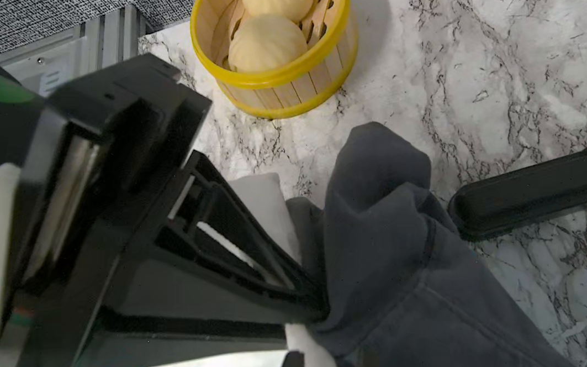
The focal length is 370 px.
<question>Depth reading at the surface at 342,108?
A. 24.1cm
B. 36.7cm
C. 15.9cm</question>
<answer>B</answer>
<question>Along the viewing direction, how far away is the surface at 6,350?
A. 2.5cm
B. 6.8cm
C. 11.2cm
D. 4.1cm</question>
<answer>C</answer>
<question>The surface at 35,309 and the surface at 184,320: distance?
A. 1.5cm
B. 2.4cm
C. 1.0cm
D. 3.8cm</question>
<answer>D</answer>
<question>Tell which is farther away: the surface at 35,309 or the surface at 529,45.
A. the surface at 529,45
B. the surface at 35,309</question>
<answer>A</answer>
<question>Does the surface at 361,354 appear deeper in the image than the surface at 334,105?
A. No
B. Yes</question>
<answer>A</answer>
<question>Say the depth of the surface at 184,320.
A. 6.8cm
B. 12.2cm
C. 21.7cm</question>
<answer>B</answer>
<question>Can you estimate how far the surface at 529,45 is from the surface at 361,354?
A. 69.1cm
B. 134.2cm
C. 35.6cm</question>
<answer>C</answer>
